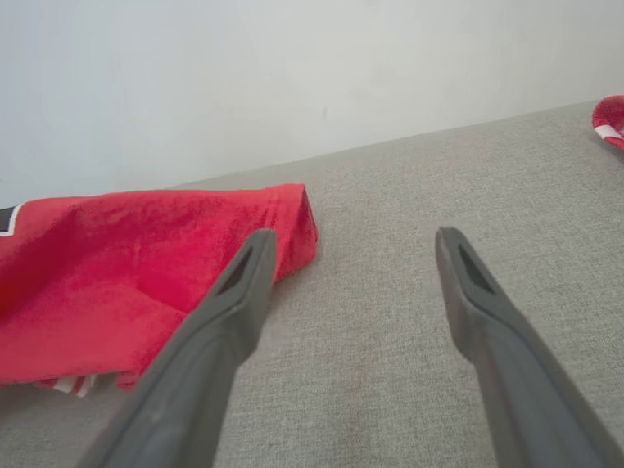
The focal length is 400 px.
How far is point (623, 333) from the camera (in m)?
0.177
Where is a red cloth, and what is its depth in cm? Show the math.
Position in the image: (52, 298)
Edge pixels: (62, 198), (88, 374)
Size in pixels = √((88 − 62)² + (374 − 198)²) = 178 px
Physical size ≈ 8.8 cm
Distance from the camera = focal length × physical size / size in pixels = 400 × 8.8 / 178 = 19.8 cm
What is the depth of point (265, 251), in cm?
10.0
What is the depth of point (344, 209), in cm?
30.4
